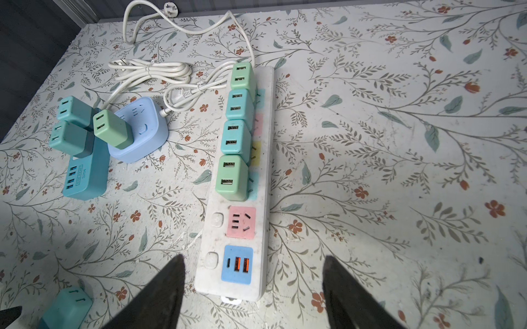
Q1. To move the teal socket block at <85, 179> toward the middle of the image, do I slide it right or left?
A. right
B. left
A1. A

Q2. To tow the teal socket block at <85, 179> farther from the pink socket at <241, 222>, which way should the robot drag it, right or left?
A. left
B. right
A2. A

